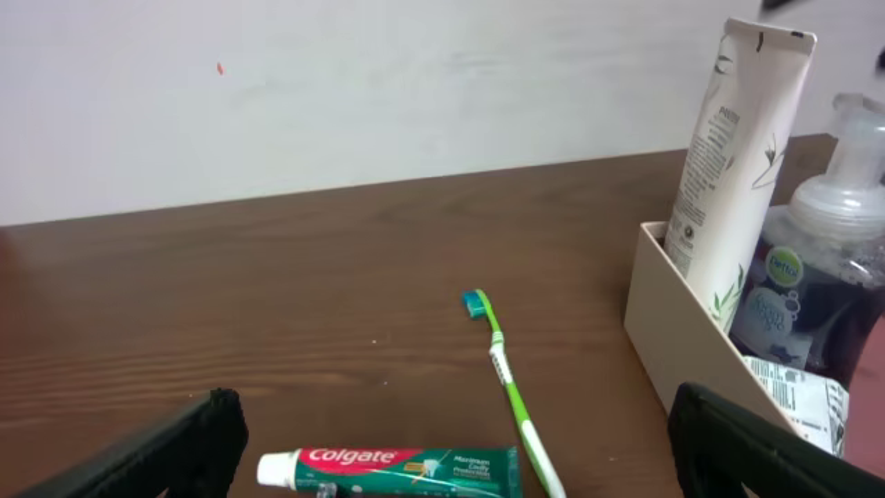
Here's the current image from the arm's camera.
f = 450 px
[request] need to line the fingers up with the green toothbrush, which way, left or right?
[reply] right
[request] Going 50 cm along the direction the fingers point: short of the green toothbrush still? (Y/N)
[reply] N
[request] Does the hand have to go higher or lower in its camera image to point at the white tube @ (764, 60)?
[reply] up
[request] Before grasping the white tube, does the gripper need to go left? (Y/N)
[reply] N
